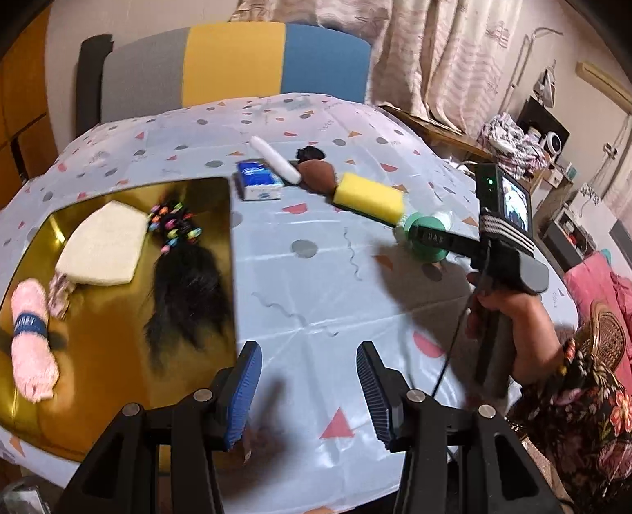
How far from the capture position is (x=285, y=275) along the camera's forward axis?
25.0 centimetres

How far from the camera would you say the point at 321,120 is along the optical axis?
0.60 metres

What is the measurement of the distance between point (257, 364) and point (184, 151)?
479mm

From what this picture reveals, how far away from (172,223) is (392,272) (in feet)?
0.81

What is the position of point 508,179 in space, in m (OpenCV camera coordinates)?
(0.188, -0.081, 0.184)

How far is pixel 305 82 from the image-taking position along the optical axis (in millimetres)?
829

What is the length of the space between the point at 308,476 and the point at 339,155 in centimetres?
52.7

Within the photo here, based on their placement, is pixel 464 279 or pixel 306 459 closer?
pixel 306 459

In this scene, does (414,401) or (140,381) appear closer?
(414,401)

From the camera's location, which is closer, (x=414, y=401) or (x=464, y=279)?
(x=414, y=401)

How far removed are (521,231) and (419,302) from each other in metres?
0.14

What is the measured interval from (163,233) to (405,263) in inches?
11.46

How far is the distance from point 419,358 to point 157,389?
0.758ft

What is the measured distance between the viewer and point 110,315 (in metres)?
0.17

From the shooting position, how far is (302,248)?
28.2cm

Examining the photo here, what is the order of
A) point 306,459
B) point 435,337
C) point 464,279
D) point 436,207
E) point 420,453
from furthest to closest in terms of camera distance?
point 436,207 → point 464,279 → point 435,337 → point 306,459 → point 420,453

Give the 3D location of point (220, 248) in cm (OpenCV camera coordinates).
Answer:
(-10.1, -1.0, 25.2)

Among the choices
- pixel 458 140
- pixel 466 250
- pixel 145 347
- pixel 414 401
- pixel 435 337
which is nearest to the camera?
pixel 414 401

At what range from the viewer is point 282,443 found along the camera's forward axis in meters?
0.14

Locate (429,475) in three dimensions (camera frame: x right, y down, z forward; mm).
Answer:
(28, 52, 38)

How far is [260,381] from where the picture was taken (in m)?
0.17

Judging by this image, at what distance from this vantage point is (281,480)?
0.12m

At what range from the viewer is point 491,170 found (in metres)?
0.18
